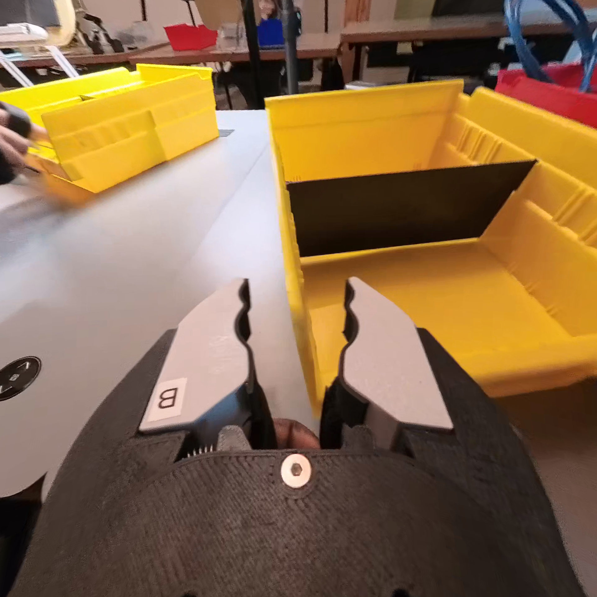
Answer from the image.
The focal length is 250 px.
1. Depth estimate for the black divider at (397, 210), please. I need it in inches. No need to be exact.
about 8 inches
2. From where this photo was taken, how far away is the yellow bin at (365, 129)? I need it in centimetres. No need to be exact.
about 28 centimetres
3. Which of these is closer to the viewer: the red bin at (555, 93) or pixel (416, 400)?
pixel (416, 400)
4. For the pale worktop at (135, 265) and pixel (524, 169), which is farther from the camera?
the pale worktop at (135, 265)
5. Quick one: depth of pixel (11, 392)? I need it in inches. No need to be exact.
about 7 inches
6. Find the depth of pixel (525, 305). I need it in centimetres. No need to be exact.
about 20 centimetres
